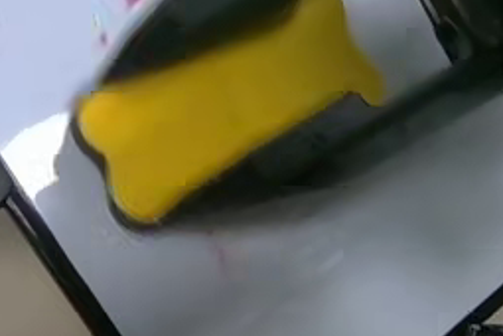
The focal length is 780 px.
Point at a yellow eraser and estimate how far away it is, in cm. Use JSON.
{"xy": [164, 131], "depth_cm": 16.4}
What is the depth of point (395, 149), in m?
0.164
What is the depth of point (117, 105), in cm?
16.5
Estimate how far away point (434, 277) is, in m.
0.199
